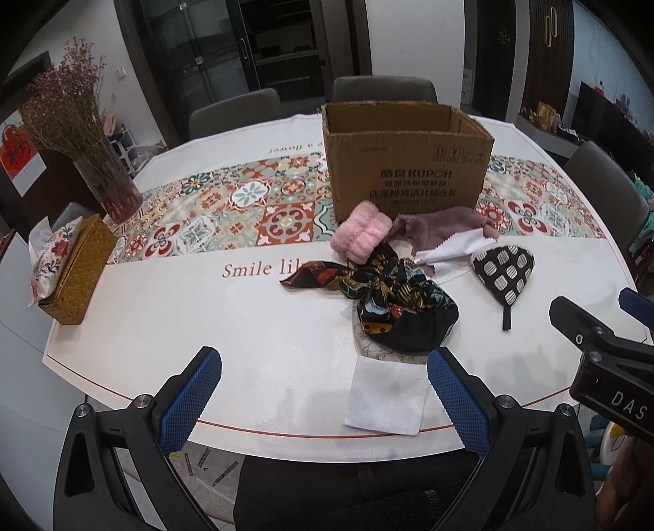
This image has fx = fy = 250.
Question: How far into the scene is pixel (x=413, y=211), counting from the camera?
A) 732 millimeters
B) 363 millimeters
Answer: B

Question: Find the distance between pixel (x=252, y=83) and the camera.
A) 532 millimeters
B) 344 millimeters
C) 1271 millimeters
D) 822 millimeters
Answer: C

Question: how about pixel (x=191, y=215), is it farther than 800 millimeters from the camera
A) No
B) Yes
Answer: A

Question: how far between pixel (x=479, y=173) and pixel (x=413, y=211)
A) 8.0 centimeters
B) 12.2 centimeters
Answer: B

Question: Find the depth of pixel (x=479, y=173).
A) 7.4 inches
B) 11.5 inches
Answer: B

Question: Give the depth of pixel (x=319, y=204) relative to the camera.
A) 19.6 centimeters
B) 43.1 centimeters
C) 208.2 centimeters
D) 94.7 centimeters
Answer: B

